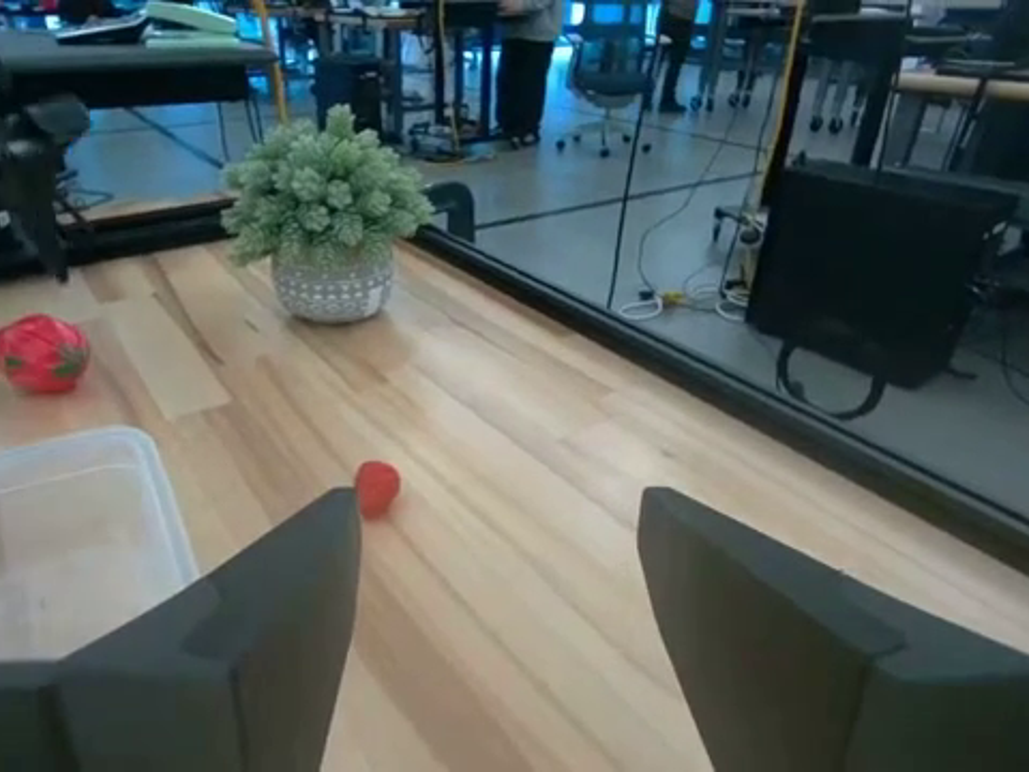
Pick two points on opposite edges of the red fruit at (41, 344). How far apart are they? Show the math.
Actual size ≈ 4.7 cm
Endpoints: (41, 316), (41, 391)
Size in the image = 391 − 316 = 75 px
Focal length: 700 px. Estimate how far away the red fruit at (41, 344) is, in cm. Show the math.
Depth = focal length × actual size ÷ size in the image = 700 × 4.7 ÷ 75 = 43.9 cm
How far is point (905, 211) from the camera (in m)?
1.884
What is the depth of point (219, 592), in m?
0.070
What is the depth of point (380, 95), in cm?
450.2
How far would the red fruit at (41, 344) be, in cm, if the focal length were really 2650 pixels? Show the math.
Depth = focal length × actual size ÷ size in the image = 2650 × 4.7 ÷ 75 = 166.1 cm
